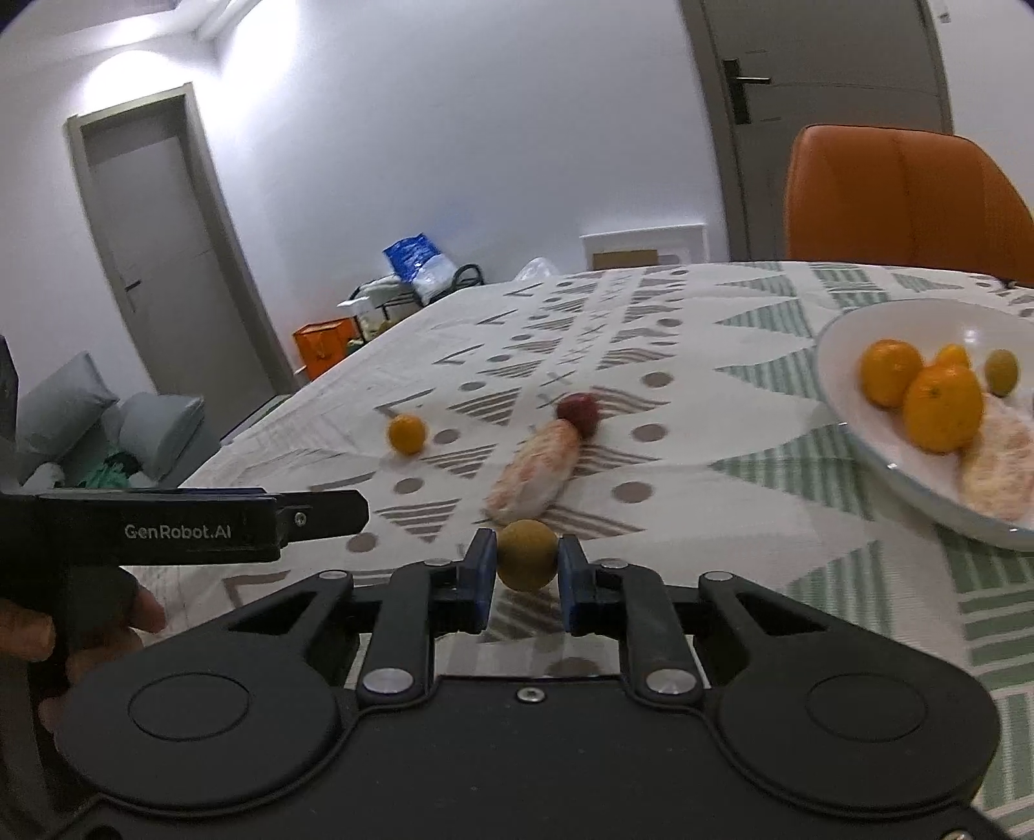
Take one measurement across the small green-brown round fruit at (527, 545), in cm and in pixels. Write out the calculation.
Real size ≈ 2.2 cm
Edge pixels: (526, 591), (528, 519)
Size in the image = √((528 − 526)² + (591 − 519)²) = 72 px
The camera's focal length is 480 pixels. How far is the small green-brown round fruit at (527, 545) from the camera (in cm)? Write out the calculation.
Distance from the camera = focal length × real size / size in the image = 480 × 2.2 / 72 = 14.7 cm
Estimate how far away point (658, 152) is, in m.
1.403
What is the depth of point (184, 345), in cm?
206.4
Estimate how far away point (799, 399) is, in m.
0.233
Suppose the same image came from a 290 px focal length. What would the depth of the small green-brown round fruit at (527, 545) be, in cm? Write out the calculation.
Distance from the camera = focal length × real size / size in the image = 290 × 2.2 / 72 = 8.9 cm
